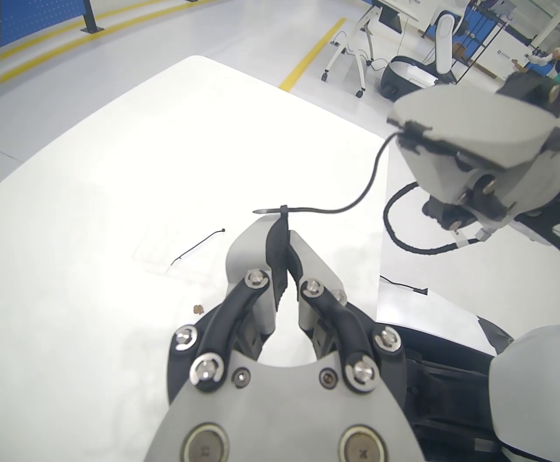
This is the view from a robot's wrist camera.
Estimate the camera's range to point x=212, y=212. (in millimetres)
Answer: 333 millimetres
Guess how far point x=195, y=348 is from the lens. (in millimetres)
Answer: 70 millimetres
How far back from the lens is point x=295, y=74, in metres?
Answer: 1.975 metres
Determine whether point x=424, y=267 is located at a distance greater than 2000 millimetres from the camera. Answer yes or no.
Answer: No
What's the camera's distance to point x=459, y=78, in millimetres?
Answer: 3249 millimetres
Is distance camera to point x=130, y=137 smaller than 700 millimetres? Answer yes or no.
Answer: Yes
